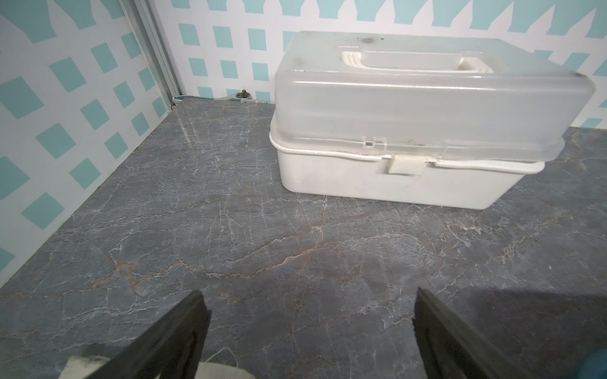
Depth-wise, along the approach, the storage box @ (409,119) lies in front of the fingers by 4.6 in.
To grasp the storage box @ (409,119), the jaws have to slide right.
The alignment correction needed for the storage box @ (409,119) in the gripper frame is 3.4 in right and 2.1 in up.
